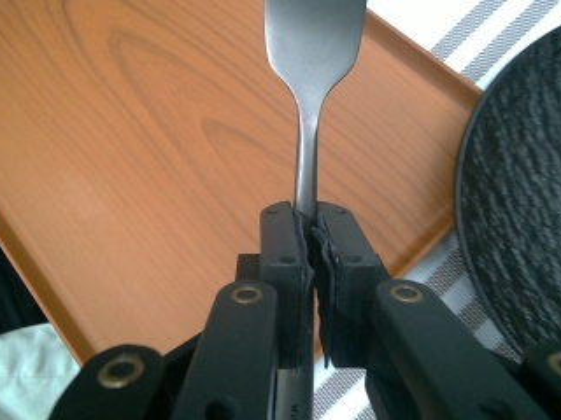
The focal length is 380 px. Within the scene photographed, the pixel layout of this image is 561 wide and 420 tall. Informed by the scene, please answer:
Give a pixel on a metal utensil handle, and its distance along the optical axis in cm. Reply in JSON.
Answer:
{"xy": [305, 165], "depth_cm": 9.6}

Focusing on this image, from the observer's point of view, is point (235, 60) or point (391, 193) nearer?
point (391, 193)

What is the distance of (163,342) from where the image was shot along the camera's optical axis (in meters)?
0.22

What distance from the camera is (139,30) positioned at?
26.9 centimetres

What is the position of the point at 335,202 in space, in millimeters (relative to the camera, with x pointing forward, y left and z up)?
(221, -31, 5)

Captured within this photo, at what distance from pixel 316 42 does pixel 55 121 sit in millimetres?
239

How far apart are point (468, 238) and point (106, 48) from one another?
267 mm

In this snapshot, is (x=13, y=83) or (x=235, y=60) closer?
(x=235, y=60)

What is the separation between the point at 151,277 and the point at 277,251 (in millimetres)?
170

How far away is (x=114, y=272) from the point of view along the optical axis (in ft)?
0.76

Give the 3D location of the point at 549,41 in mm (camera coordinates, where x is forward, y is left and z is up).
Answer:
(194, -135, 85)

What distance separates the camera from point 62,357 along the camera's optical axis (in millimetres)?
256

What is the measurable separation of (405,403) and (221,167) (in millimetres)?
192

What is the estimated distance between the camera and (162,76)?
25.8 centimetres

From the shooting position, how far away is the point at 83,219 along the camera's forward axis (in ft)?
0.80

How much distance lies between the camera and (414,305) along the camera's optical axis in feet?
0.22

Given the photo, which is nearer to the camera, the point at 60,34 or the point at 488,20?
the point at 488,20

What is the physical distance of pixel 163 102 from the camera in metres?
0.25
